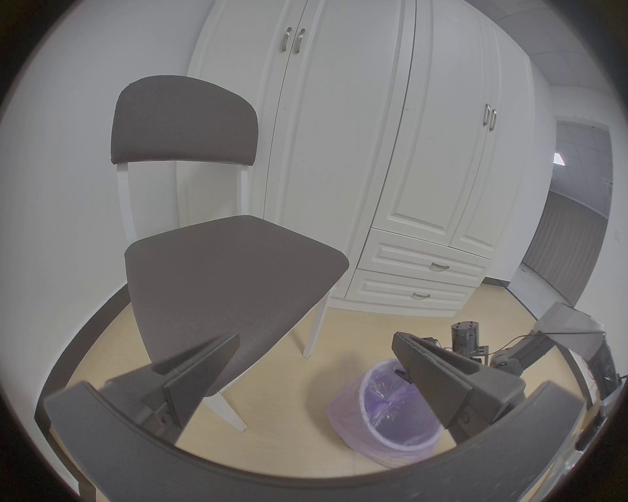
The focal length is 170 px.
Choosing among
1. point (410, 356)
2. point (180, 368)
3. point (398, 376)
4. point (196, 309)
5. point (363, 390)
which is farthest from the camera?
point (398, 376)

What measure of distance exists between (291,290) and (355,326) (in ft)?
2.039

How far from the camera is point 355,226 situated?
24.32 inches

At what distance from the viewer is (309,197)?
57.5 cm

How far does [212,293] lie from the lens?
0.659ft

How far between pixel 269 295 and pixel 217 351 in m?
0.157

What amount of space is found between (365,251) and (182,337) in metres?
0.633

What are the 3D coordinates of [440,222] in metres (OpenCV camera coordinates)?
(0.523, -0.121, 0.590)

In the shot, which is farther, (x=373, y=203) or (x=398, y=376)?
(x=373, y=203)

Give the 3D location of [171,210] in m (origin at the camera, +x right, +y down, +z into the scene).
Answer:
(-0.800, -0.233, 0.771)

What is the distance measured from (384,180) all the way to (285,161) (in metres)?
0.344

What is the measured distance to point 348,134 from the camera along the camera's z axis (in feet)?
1.544

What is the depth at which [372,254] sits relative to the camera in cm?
66.5

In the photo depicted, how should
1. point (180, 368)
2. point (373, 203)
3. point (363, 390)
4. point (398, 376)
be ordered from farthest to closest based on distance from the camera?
point (373, 203), point (398, 376), point (363, 390), point (180, 368)

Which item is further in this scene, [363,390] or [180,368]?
[363,390]

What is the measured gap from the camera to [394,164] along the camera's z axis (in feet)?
1.657

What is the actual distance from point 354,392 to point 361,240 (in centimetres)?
50.2

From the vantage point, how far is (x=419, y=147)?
47.0cm

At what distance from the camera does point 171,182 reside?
699 millimetres

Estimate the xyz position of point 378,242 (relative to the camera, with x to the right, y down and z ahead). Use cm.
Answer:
(25.5, -3.5, 64.0)

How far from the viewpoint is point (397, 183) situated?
53.5cm

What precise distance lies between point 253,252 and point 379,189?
47.1 centimetres

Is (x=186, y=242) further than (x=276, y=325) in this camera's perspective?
Yes
